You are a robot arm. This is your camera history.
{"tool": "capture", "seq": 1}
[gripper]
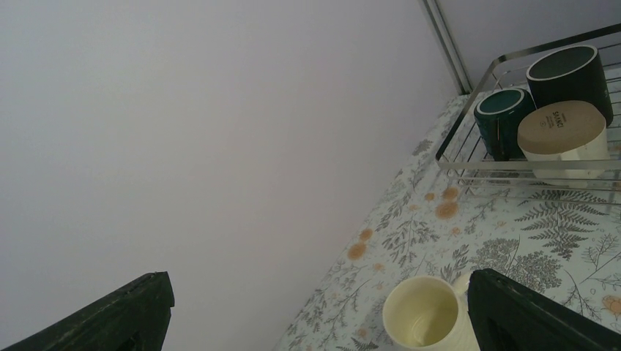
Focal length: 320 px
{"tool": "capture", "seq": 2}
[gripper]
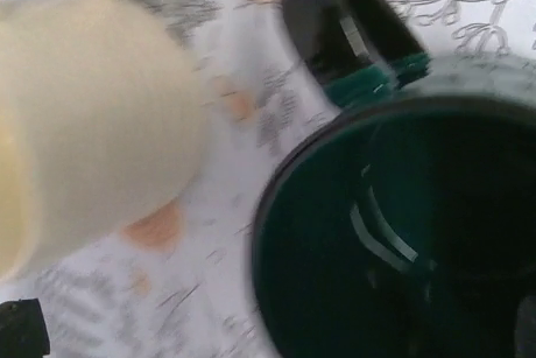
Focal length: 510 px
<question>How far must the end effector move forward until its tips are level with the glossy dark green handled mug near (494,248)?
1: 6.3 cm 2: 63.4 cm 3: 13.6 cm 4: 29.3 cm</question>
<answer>1</answer>
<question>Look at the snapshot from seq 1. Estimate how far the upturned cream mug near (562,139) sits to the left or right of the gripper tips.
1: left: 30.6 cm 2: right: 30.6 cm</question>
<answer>2</answer>
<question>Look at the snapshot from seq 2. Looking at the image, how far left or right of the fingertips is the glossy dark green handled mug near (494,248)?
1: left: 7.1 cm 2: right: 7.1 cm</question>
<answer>2</answer>
